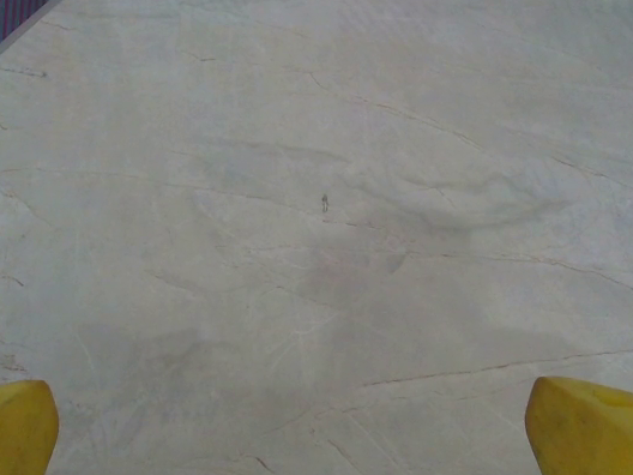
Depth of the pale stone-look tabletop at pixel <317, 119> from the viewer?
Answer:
24.7 cm.
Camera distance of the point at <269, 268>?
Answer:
18.7 cm.
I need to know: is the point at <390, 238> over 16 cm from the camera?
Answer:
Yes.
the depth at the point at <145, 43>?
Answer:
29.4 cm.
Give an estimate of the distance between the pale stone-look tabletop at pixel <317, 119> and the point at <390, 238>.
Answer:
8.5 cm.
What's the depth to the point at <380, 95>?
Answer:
26.1 cm.
